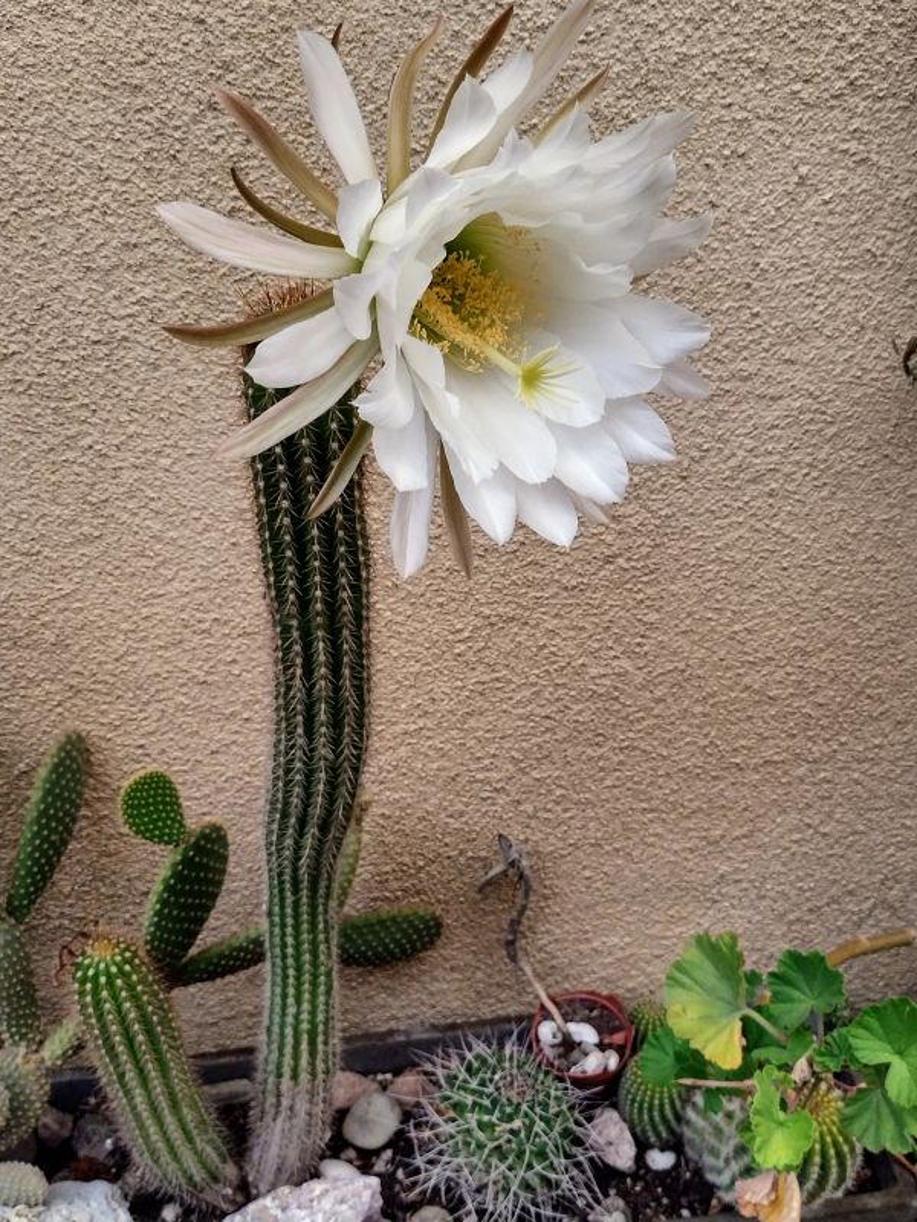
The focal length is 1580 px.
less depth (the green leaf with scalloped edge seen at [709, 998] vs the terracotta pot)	The green leaf with scalloped edge
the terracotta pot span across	0.052 metres
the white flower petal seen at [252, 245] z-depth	0.522 metres
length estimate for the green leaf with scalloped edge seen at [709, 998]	0.057 metres
